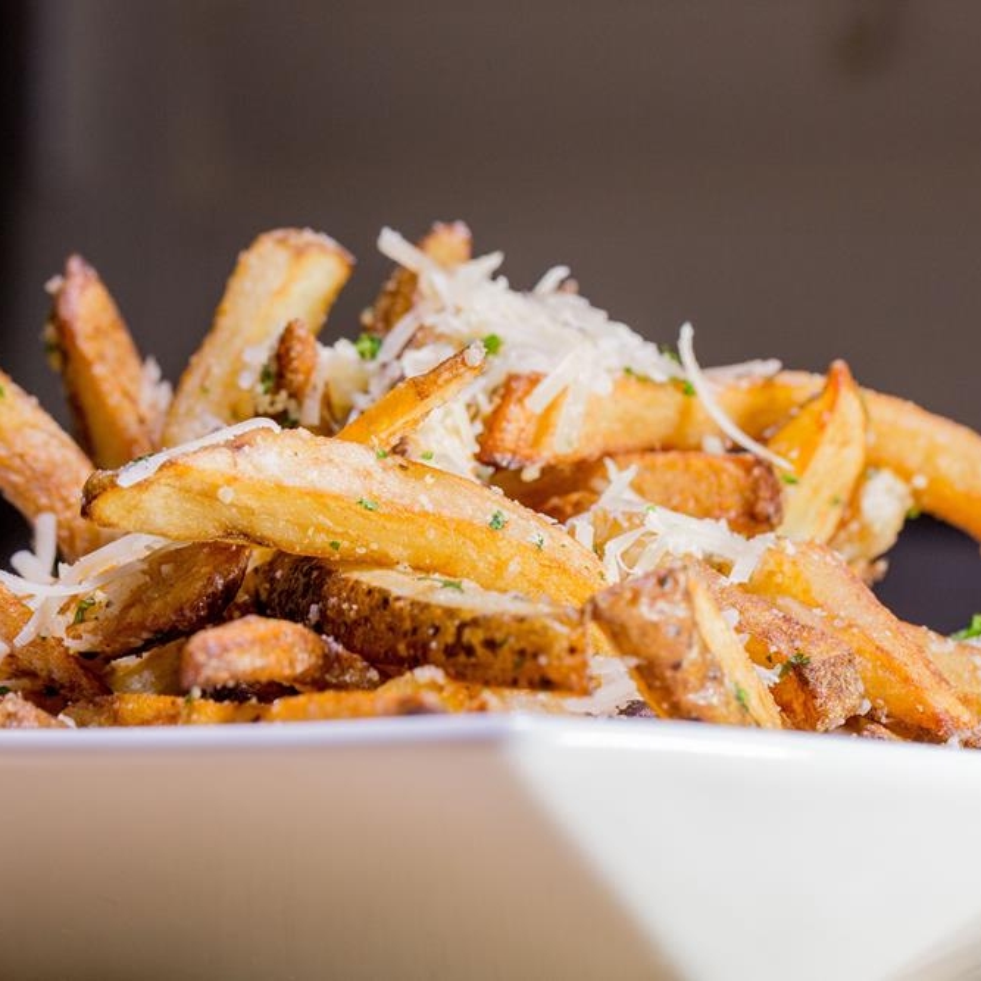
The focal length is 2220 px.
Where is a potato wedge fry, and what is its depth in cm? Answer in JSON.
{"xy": [349, 514], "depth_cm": 30.9}
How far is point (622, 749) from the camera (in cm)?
26.2
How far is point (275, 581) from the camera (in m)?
0.31
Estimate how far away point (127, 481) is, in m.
0.30
